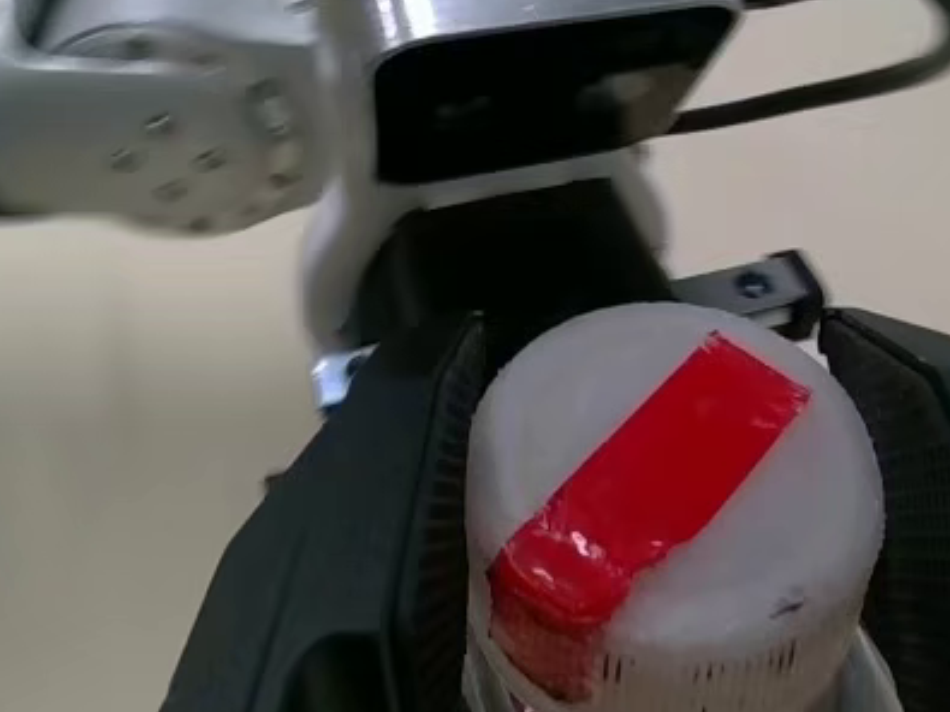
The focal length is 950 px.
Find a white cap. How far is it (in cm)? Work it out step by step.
Position in the image: (725, 641)
Opposite edges: (467, 532), (881, 532)
Size in pixels = 881 - 467 = 414 px
Physical size ≈ 3.6 cm
Distance = focal length * physical size / size in pixels = 950 * 3.6 / 414 = 8.3 cm
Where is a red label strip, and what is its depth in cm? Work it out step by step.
Position in the image: (686, 448)
Opposite edges: (513, 660), (747, 355)
Size in pixels = sqrt((747 - 513)^2 + (660 - 355)^2) = 384 px
Physical size ≈ 3.4 cm
Distance = focal length * physical size / size in pixels = 950 * 3.4 / 384 = 8.4 cm
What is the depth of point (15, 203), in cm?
20.0
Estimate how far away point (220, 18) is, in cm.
18.2
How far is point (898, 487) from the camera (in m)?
0.083
